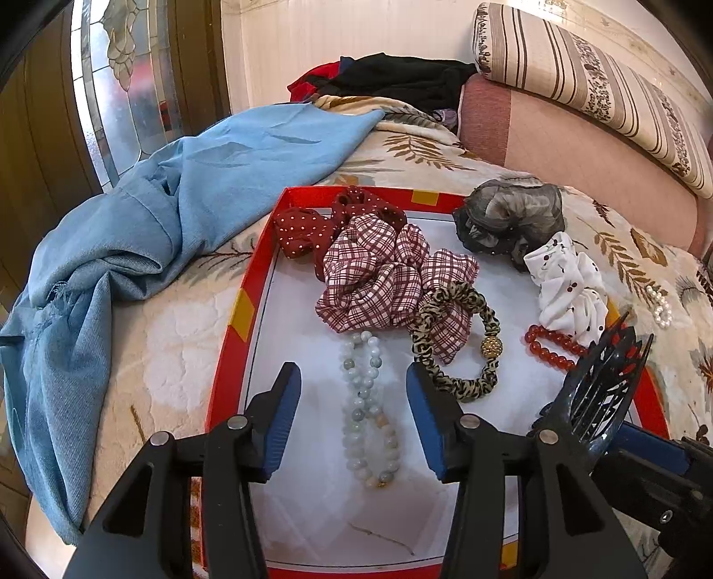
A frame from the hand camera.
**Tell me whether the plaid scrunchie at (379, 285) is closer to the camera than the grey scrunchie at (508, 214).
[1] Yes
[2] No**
[1]

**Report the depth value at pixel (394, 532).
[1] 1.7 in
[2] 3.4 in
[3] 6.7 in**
[2]

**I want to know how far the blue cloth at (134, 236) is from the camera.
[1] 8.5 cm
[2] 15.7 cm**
[2]

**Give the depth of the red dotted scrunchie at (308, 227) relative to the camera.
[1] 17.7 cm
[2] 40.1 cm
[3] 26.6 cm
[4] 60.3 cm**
[1]

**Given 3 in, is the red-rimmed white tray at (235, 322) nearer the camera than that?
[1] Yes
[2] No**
[2]

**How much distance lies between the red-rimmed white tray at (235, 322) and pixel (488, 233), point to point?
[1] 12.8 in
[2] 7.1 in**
[2]

